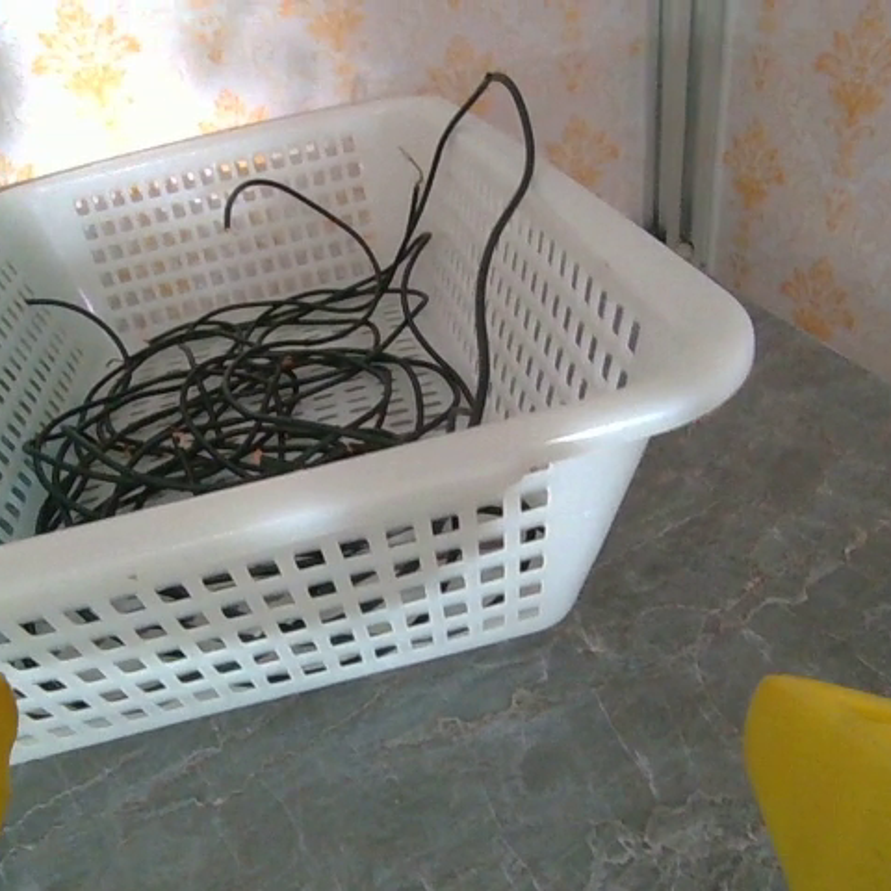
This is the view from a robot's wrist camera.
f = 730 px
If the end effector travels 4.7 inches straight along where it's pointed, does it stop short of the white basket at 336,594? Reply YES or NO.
NO.

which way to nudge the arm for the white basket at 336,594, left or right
Left.

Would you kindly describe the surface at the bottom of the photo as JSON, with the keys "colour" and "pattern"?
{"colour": "grey", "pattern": "marble-like veins"}

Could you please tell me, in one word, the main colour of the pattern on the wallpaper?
Orange

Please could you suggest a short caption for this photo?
Tangled dark wire in a plastic basket

